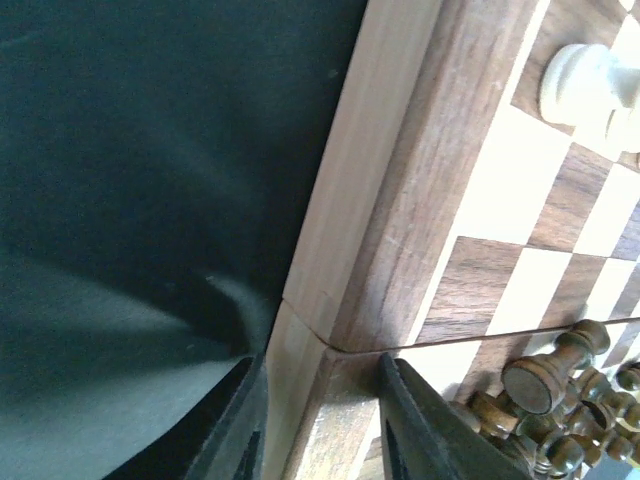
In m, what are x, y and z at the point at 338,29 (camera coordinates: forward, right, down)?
(0.082, 0.004, -0.045)

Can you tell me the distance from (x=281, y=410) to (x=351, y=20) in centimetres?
8.9

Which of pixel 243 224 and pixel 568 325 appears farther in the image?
pixel 568 325

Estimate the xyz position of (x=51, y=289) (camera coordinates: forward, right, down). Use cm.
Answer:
(7.3, -5.0, 0.9)

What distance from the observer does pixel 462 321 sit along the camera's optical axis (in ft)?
0.340

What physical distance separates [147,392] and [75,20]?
0.077m

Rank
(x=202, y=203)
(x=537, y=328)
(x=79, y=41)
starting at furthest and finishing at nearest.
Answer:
(x=537, y=328), (x=202, y=203), (x=79, y=41)

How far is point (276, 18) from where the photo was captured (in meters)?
0.075

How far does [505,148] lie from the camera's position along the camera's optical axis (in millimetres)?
84

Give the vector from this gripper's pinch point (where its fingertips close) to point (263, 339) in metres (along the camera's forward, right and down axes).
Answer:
(0.009, -0.016, -0.007)

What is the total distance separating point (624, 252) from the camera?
0.149m

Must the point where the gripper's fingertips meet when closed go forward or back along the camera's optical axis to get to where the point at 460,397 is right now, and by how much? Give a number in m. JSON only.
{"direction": "forward", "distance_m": 0.026}

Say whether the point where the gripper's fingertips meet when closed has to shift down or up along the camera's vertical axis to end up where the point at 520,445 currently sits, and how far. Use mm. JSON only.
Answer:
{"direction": "down", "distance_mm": 35}

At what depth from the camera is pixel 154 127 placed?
0.234ft

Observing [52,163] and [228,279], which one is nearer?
[52,163]

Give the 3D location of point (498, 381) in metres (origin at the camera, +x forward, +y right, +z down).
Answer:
(0.132, 0.060, 0.047)

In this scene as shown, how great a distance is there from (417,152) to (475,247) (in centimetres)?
3.6

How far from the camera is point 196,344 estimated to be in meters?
0.094

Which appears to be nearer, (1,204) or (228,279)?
(1,204)

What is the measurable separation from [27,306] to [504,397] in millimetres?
140

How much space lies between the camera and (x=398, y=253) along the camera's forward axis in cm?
7.7

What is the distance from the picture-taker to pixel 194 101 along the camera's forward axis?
0.073 m

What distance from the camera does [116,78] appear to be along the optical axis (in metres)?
0.065

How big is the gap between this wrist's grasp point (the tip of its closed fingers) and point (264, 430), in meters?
0.018

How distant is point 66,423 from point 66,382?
1.1 cm

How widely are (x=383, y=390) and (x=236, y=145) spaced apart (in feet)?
0.205

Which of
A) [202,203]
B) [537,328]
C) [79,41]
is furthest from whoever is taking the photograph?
[537,328]
